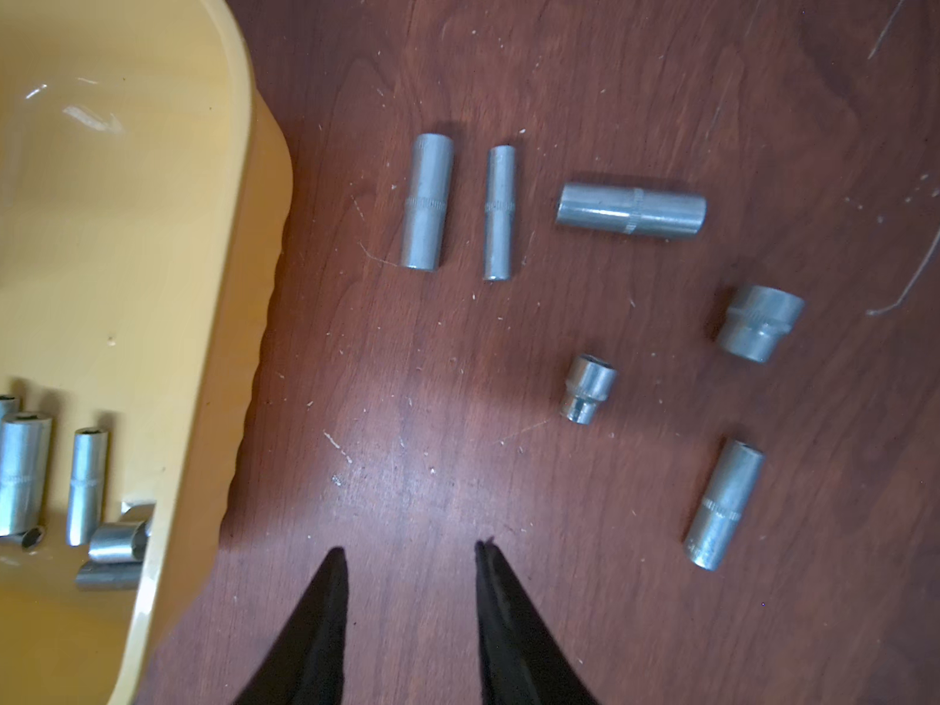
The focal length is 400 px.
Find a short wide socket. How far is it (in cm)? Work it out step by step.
Location: (590, 378)
Edge pixels: (572, 421), (598, 359)
Span in the image = √((598 - 572)² + (421 - 359)²) = 67 px
Physical span ≈ 2.4 cm
Depth = focal length × physical span / span in the image = 400 × 2.4 / 67 = 14.3 cm
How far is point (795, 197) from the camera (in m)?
0.138
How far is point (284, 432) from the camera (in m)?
0.188
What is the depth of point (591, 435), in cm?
15.9
